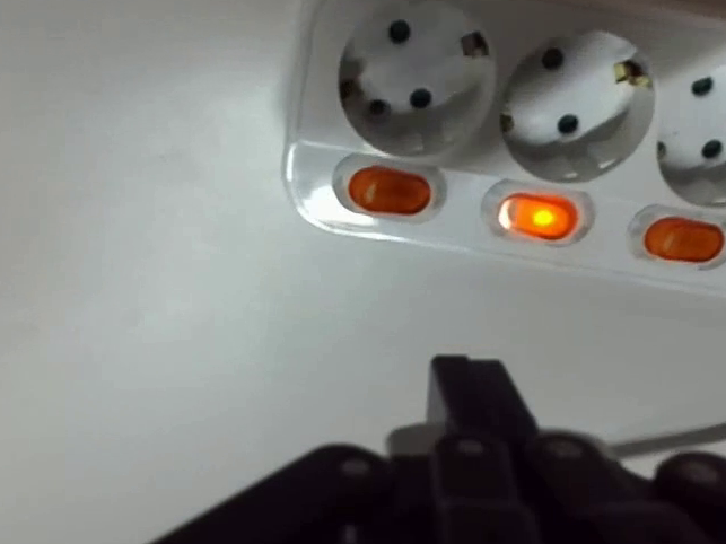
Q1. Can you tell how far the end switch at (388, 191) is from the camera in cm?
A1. roughly 22.7 cm

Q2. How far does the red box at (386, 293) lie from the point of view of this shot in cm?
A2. I'd need a view that shows the red box, and this one doesn't.

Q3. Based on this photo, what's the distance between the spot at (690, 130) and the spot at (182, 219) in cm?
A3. roughly 15.4 cm

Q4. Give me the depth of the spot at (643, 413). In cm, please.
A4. roughly 31.5 cm

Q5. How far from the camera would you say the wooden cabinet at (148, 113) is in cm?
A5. I can't tell, because I don't see any wooden cabinet.

